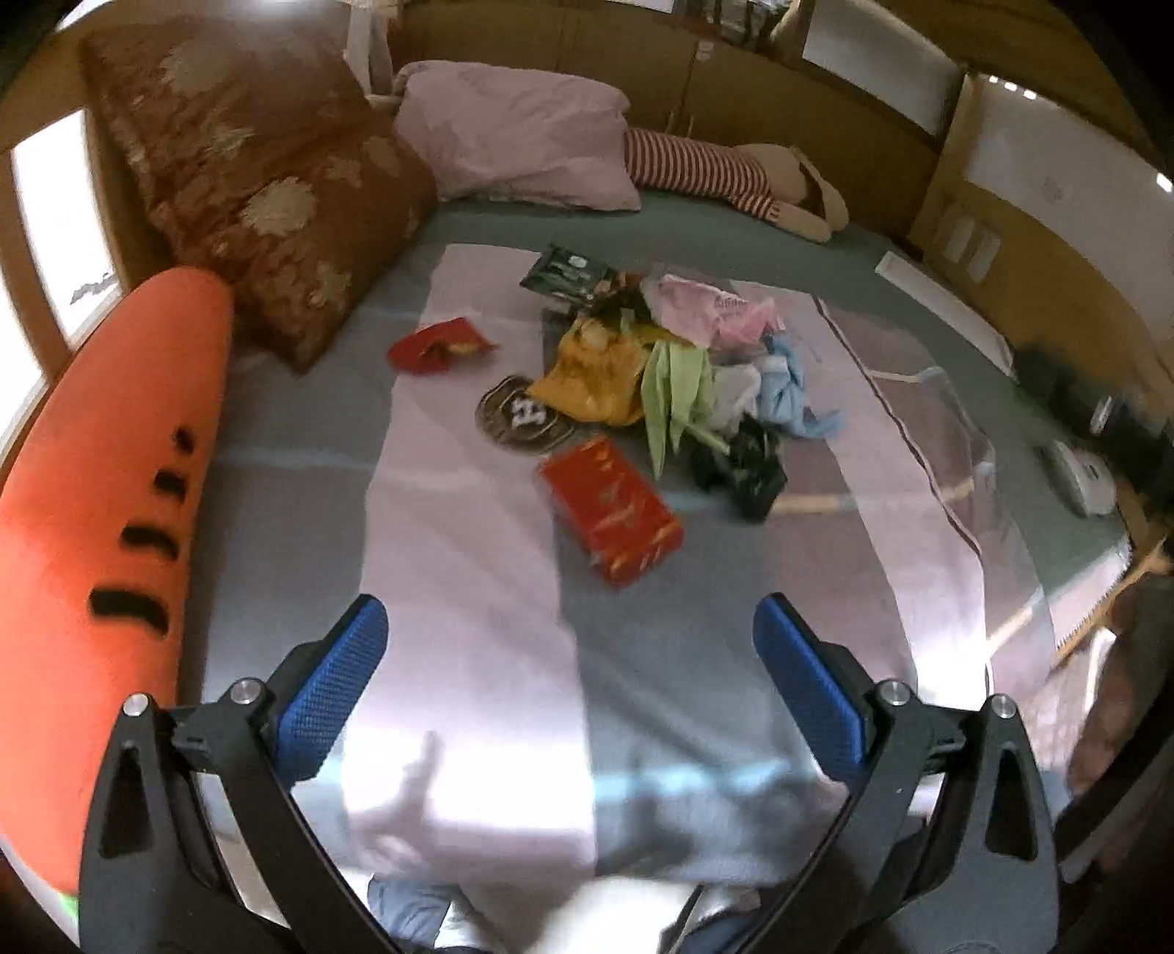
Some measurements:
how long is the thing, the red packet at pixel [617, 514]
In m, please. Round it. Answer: 0.09 metres
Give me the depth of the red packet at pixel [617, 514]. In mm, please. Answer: 277 millimetres
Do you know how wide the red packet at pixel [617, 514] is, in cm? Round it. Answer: 6 centimetres
